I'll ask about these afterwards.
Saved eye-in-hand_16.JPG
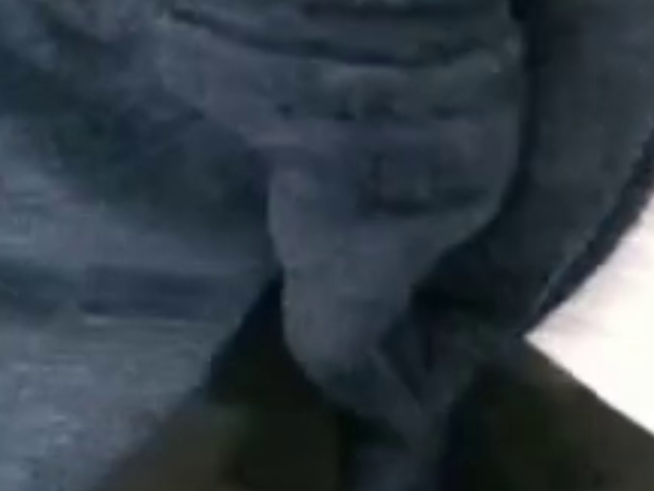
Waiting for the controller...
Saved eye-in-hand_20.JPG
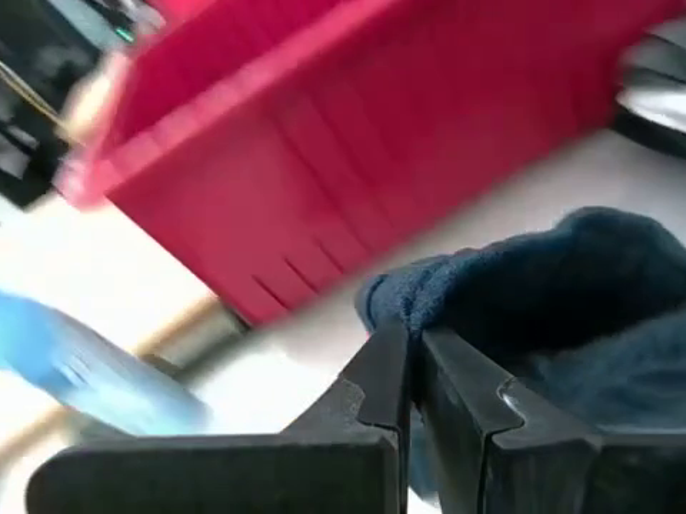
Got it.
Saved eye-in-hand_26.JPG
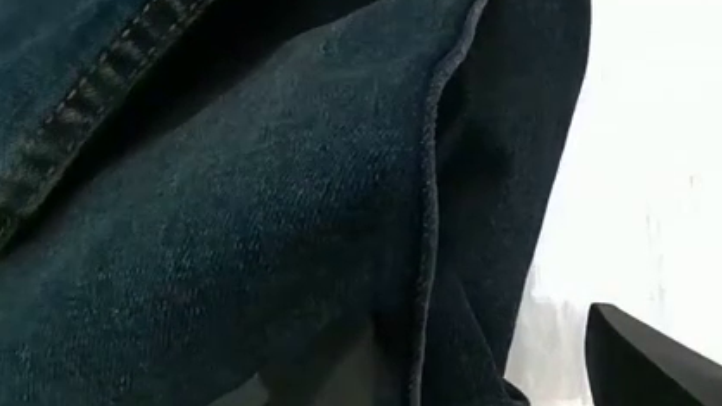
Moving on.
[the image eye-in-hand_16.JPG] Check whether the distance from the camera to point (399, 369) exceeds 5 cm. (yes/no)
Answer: Yes.
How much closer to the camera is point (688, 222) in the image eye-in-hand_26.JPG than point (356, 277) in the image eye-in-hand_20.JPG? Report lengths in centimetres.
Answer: 29 cm.
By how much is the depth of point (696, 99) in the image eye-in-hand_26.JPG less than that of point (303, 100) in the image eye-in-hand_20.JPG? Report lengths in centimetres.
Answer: 15 cm.
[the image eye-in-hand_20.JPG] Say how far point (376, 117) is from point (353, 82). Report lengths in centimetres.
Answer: Roughly 3 cm.
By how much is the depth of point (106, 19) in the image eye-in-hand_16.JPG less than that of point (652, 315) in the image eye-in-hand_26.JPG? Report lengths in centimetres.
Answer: 7 cm.
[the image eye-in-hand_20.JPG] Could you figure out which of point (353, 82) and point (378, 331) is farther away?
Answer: Point (353, 82).
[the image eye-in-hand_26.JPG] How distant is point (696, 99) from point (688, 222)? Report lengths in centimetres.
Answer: Roughly 4 cm.
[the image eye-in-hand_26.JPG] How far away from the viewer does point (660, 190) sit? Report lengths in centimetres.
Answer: Roughly 18 cm.
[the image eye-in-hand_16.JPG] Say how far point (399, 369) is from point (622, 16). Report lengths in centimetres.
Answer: Roughly 4 cm.
